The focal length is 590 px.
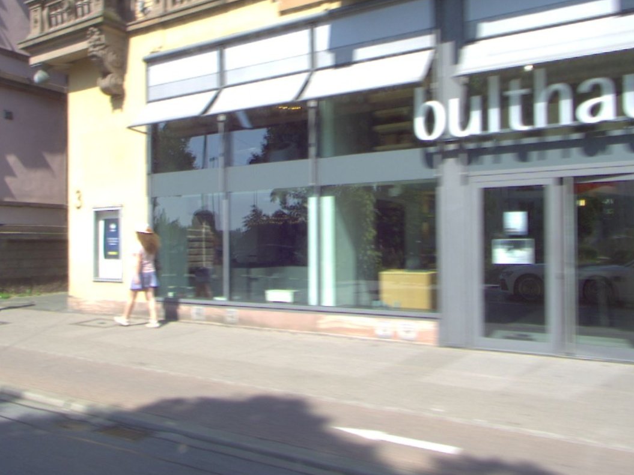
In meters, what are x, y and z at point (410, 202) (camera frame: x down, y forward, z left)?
(-0.70, 12.34, -1.90)

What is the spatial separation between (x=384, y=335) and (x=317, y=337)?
0.96 m

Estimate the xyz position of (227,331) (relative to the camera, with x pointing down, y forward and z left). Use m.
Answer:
(1.44, 9.32, 1.43)

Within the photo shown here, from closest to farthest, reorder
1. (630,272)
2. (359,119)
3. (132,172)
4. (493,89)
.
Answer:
(493,89) < (359,119) < (132,172) < (630,272)

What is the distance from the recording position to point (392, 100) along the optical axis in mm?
8980

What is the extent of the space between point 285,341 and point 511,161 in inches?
151

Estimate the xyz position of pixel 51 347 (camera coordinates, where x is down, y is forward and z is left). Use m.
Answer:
(1.48, 7.95, 3.70)

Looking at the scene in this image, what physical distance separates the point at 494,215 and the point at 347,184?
21.4 feet

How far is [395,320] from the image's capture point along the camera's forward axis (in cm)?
845

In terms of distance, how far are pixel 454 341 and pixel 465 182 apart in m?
2.05

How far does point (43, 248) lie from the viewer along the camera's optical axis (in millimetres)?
16174

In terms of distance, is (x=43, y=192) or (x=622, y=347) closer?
(x=622, y=347)

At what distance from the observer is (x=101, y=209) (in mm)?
11539

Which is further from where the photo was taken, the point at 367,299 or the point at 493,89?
the point at 367,299

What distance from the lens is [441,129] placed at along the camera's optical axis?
7.91 metres

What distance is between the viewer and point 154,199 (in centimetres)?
1073

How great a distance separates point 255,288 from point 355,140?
14.5 feet

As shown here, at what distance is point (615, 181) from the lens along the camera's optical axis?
721 centimetres

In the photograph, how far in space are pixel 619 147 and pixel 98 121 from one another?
30.2 feet

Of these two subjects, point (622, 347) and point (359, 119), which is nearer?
point (622, 347)

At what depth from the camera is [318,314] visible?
9.04 metres

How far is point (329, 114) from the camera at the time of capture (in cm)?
920

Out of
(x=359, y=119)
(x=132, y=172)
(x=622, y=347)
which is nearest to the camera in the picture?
(x=622, y=347)
